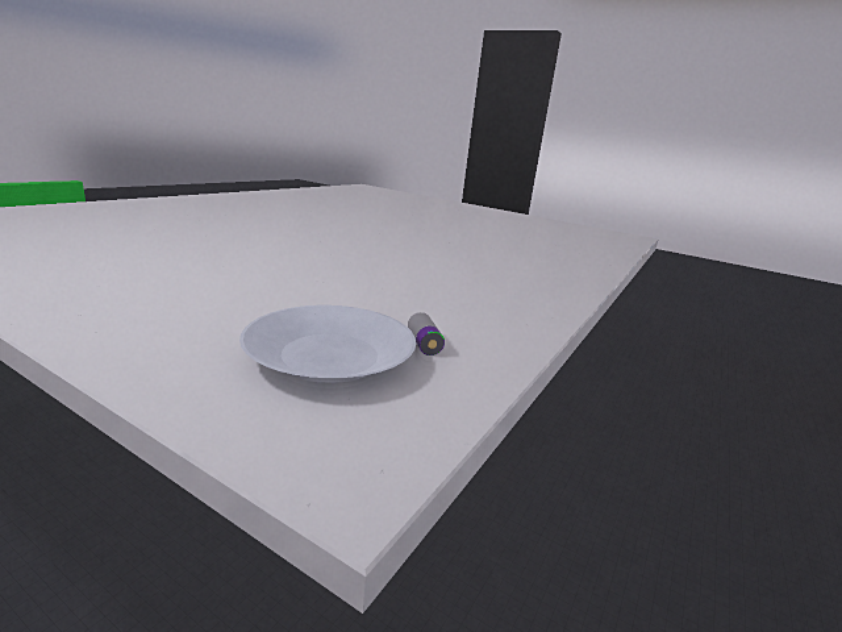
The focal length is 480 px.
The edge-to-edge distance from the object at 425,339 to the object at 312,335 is 8 mm.
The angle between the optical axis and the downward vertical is 69°.
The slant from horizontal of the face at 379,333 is 30°.
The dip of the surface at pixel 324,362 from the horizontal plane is 0°.
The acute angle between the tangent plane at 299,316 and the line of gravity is 58°.
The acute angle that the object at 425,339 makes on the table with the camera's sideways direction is 75°.
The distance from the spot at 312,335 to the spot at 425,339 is 113 mm.
